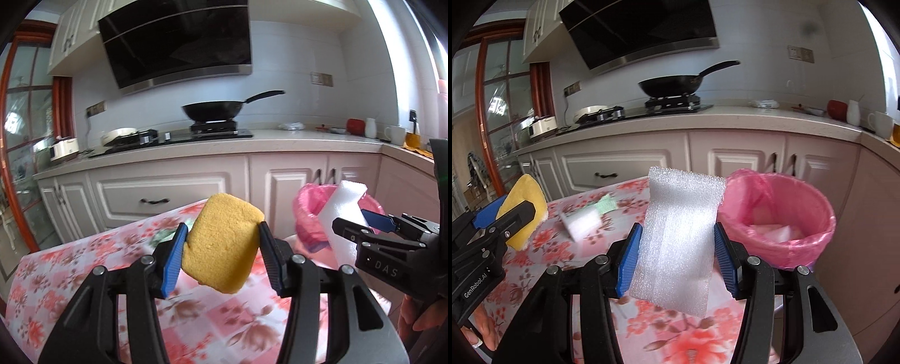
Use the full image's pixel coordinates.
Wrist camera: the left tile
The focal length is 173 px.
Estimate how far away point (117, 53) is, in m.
0.685
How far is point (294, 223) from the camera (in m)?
0.634
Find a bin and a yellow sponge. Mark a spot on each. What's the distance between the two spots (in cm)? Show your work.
Bin: at (308, 212), depth ~ 33.4 cm
Yellow sponge: at (221, 243), depth ~ 10.8 cm
Difference in the image plane ~ 18.5 cm
Depth difference = 33.4 - 10.8 = 22.6 cm
Total distance = sqrt(difference in the image plane**2 + depth difference**2) = sqrt(18.5**2 + 22.6**2) = 29.2 cm
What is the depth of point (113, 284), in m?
0.061
